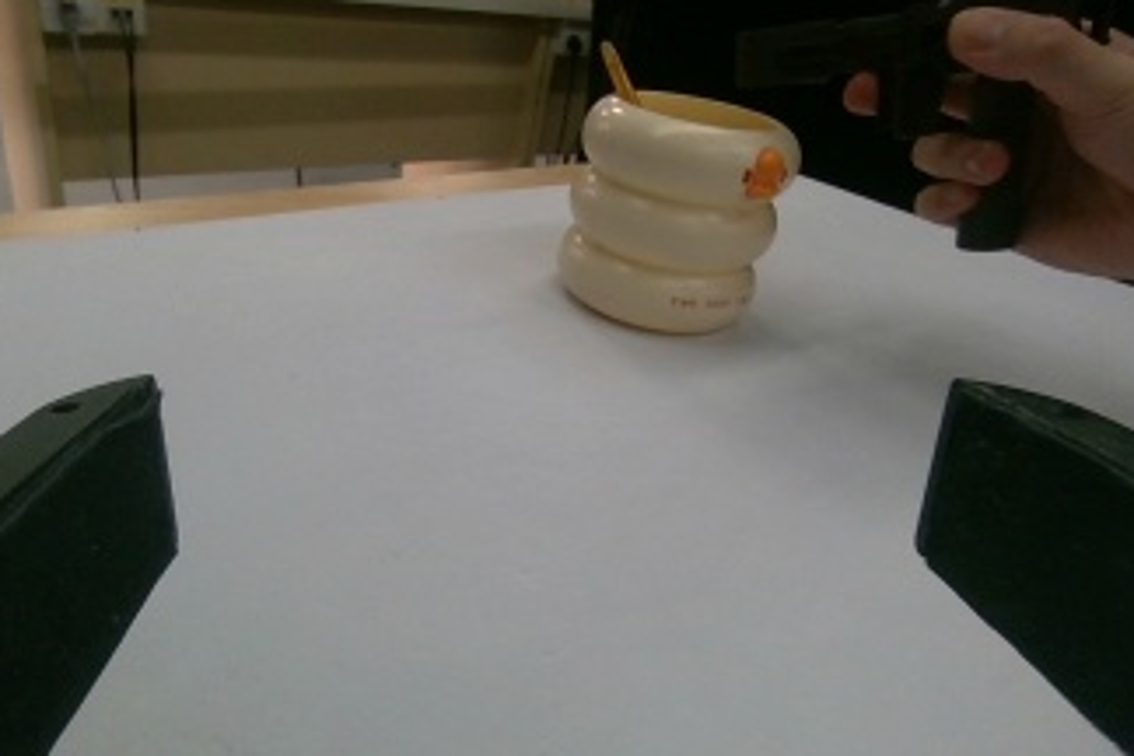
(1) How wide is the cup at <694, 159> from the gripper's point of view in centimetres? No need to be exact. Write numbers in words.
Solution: Ten centimetres.
